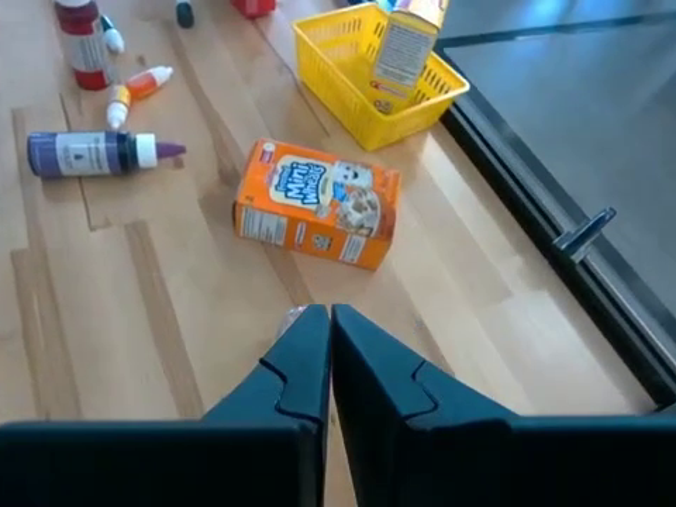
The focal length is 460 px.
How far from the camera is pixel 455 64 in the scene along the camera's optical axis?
2.147m

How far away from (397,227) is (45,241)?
28.5 cm

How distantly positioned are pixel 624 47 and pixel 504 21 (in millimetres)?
662

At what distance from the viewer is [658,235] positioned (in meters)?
1.795

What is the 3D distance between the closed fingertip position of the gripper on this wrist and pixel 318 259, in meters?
0.263

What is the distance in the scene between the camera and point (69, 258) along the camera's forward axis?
0.323m

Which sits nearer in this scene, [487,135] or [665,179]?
[487,135]

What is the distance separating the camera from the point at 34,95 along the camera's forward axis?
398 millimetres

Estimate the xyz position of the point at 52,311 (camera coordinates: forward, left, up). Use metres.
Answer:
(0.300, 0.198, -0.041)

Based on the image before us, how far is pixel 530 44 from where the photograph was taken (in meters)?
2.367

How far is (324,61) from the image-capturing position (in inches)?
16.65

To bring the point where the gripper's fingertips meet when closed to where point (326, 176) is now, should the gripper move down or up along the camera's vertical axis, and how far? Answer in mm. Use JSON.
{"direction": "up", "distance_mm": 78}

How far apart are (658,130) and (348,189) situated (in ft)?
7.740

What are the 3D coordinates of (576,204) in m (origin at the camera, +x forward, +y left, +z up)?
(1.795, -0.887, 0.183)

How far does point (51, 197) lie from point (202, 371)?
0.190 meters

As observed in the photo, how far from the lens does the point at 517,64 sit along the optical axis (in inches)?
88.53

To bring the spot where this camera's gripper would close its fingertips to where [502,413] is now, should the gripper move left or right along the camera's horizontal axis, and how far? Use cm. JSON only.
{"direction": "right", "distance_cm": 2.1}

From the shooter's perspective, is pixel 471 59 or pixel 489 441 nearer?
pixel 489 441

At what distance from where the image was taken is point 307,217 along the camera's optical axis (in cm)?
33.9

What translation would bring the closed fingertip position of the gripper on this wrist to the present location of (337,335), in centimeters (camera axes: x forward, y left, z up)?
(-2.0, 0.0, 0.1)

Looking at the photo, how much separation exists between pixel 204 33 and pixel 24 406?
416 millimetres

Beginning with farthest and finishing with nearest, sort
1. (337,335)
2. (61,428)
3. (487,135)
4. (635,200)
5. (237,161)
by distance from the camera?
(635,200)
(487,135)
(237,161)
(337,335)
(61,428)

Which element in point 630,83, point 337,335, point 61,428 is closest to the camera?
point 61,428

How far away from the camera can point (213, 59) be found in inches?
18.71

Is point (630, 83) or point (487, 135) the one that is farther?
point (630, 83)

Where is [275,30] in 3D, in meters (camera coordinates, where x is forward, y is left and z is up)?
(0.525, 0.074, 0.260)

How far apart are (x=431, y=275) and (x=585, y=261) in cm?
13.1
